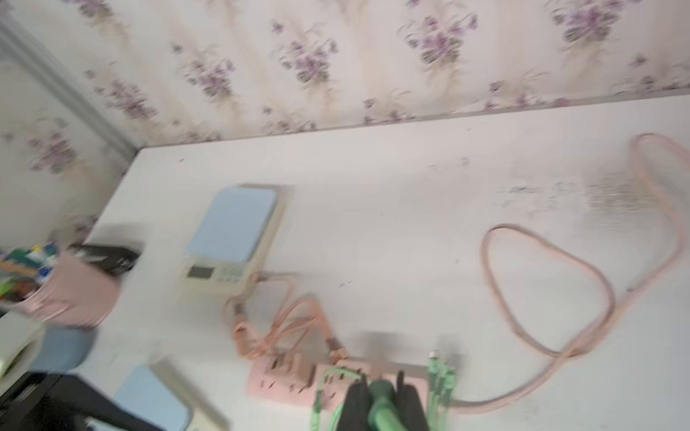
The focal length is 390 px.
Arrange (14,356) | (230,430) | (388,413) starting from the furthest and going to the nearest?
(230,430)
(14,356)
(388,413)

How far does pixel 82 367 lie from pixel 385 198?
0.532 metres

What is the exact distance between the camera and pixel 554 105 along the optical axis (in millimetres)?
591

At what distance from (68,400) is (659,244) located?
1.915 feet

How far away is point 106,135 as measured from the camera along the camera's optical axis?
3.052 feet

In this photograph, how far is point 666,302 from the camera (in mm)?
402

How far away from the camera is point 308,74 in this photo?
705 mm

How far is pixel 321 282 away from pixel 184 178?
412 mm

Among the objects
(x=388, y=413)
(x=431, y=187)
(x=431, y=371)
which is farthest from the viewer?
(x=431, y=187)

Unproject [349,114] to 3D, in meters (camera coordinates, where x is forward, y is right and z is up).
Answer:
(0.759, 0.013, 0.189)

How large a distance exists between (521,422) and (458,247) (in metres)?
0.203

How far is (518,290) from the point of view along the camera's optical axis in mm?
468

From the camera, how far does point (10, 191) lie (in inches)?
30.84

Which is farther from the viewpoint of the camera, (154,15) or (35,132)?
(35,132)

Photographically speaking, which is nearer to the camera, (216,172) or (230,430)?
(230,430)

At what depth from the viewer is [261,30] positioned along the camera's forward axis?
654 millimetres

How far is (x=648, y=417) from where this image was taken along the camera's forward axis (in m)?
0.364

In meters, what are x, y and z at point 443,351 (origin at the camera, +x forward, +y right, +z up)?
(0.467, 0.120, -0.150)

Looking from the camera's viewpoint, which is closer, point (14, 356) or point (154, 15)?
point (14, 356)

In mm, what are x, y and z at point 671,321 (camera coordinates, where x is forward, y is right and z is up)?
(391, 351, -106)

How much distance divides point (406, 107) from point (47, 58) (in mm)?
709

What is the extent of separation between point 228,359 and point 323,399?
17.0 centimetres

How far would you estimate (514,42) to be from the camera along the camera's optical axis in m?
0.577
